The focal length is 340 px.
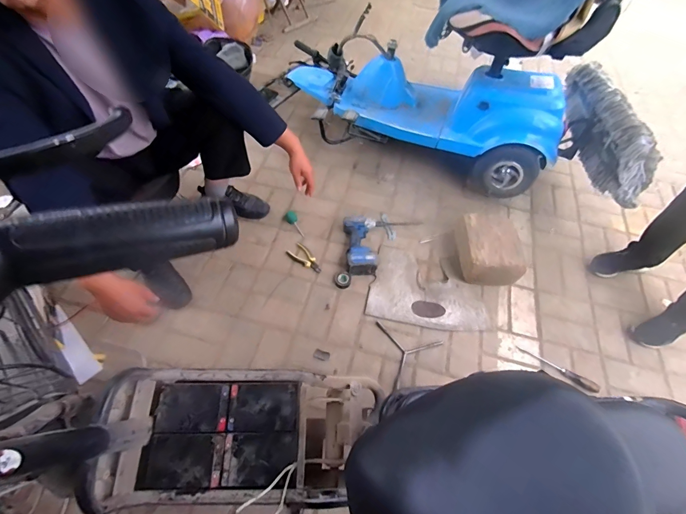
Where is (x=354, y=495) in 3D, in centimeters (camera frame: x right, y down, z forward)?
(1.2, 24.7, 34.8)

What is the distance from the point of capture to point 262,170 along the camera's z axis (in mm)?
1451

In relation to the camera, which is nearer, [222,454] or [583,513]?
[583,513]

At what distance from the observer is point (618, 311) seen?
1.242 metres

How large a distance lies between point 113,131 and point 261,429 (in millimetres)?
821

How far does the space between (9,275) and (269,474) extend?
68.9 cm

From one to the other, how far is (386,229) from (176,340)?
82.4 cm

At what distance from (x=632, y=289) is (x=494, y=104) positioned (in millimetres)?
842

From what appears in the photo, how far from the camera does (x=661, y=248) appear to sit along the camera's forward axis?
44.35 inches

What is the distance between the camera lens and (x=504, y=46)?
1.063m

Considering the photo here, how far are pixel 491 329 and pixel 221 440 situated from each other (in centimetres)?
88.0

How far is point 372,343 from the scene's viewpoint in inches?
42.53

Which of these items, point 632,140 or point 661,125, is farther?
point 661,125

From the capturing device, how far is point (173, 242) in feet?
0.587

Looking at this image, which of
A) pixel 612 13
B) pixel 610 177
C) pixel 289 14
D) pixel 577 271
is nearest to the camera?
pixel 612 13

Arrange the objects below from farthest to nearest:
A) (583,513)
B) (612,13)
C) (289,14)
1. (289,14)
2. (612,13)
3. (583,513)

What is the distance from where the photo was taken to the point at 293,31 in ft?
6.833

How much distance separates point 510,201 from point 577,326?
54.3 cm

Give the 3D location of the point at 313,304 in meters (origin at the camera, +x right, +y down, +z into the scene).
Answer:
(-0.100, 0.159, 1.136)

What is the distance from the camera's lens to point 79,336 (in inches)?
40.10

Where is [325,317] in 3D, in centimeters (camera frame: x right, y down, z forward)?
(-5.7, 20.0, 111.4)

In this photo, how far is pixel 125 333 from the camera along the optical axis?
1.050 meters

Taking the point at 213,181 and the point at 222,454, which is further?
the point at 213,181
